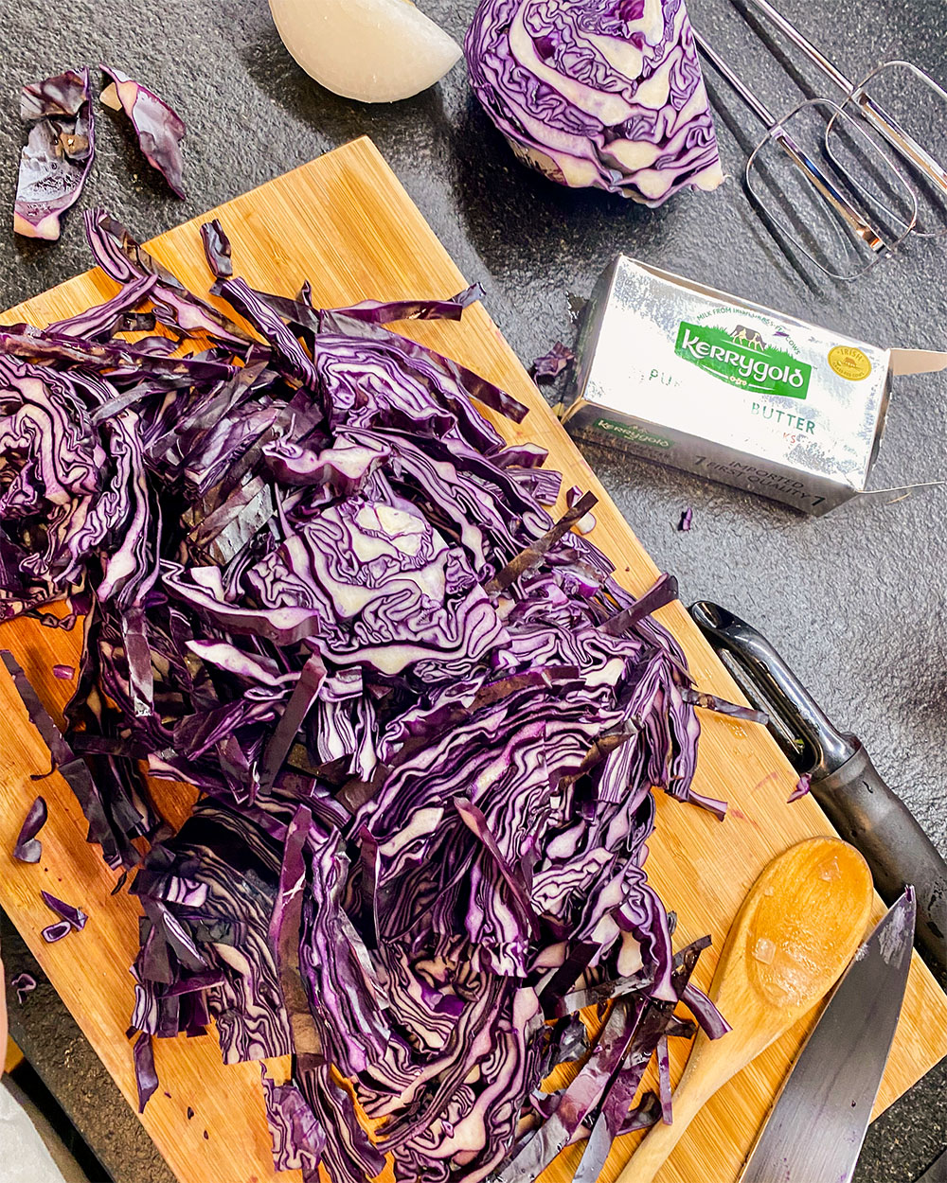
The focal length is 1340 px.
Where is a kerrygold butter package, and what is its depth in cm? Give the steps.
Location: (730, 387)
Edge pixels: (581, 341), (880, 433)
Size in the image = sqrt((880 - 581)**2 + (433 - 341)**2) = 313 px
Actual size ~ 12.3 cm
Depth = focal length * actual size / size in the image = 1340 * 12.3 / 313 = 52.7 cm
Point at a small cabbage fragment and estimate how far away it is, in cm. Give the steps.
Location: (53, 151)
Edge pixels: (38, 237), (69, 70)
Size in the image = sqrt((69 - 38)**2 + (237 - 70)**2) = 170 px
Actual size ~ 6.7 cm
Depth = focal length * actual size / size in the image = 1340 * 6.7 / 170 = 52.8 cm
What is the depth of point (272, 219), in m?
0.508
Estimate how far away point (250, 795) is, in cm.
43.6
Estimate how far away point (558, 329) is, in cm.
55.6
